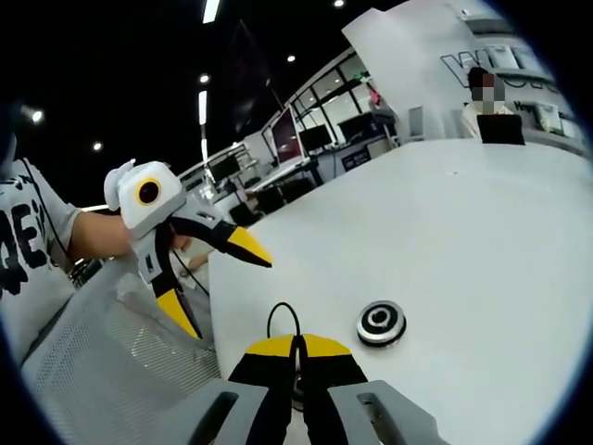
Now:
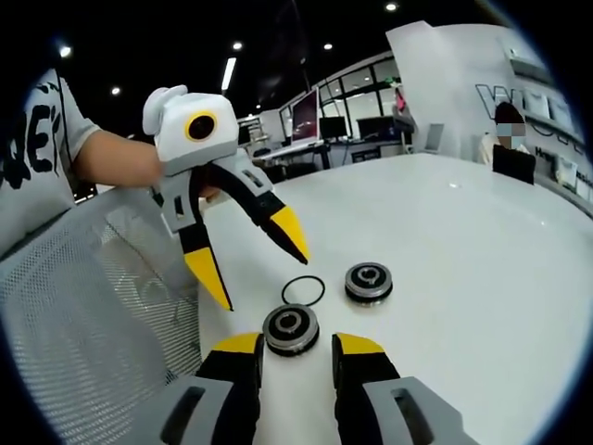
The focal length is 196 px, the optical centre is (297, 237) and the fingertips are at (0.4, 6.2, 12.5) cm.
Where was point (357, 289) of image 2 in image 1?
[370, 336]
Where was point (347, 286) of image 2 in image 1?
[360, 334]
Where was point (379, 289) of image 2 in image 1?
[393, 331]
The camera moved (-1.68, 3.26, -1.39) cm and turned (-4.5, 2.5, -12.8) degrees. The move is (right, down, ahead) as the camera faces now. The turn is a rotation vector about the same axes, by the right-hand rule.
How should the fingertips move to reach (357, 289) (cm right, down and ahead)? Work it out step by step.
Match in image 1: (370, 336)
Lens distortion: too large to triangulate
Depth ≈ 15.3 cm
Right of the camera ≈ 4.9 cm
Down from the camera ≈ 4.3 cm
Offset = (right, down, depth) - fingertips = (4.9, 4.3, 15.3) - (0.4, 6.2, 12.5) = (4.5, -1.9, 2.8) cm
If I closed now, would that point be between the fingertips? no
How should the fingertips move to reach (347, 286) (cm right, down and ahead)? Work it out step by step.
Match in image 1: (360, 334)
Lens distortion: too large to triangulate
Depth ≈ 16.2 cm
Right of the camera ≈ 4.3 cm
Down from the camera ≈ 4.3 cm
Offset = (right, down, depth) - fingertips = (4.3, 4.3, 16.2) - (0.4, 6.2, 12.5) = (3.9, -1.9, 3.7) cm
If I closed now, would that point be between the fingertips? no
